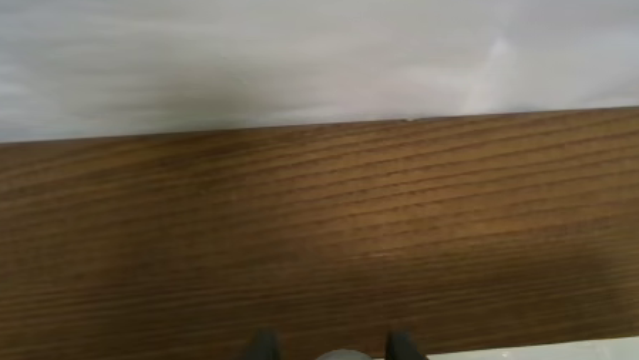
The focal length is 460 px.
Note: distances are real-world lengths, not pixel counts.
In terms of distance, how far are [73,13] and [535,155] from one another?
0.26 meters

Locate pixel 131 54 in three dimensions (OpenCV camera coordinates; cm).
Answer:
(-9.0, -6.0, 22.4)

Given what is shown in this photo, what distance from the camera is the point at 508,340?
0.709ft

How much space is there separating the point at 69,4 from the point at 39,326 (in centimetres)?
14.4

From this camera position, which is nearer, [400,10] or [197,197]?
[400,10]

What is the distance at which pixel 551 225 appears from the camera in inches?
9.90

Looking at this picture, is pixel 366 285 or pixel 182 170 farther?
pixel 182 170

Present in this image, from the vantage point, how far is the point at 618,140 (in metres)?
0.29

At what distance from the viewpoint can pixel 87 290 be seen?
0.727ft

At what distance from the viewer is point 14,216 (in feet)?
0.79

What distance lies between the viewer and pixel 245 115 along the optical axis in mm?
270

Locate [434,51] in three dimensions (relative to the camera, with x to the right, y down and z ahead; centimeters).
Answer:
(6.1, -6.8, 24.2)

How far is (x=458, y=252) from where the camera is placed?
0.24 meters

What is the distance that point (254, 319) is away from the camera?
21.7cm

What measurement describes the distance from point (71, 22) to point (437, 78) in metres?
0.18

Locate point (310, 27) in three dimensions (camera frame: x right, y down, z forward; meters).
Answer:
(-0.004, -0.073, 0.221)

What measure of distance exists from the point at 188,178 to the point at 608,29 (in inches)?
9.45

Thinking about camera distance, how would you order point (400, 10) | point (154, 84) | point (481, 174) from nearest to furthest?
point (400, 10) < point (154, 84) < point (481, 174)

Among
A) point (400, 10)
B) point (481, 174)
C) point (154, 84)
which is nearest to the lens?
point (400, 10)

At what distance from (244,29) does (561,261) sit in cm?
20.1

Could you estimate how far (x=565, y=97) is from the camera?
0.29 metres

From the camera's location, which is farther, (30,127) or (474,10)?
(30,127)

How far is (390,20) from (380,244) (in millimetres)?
112
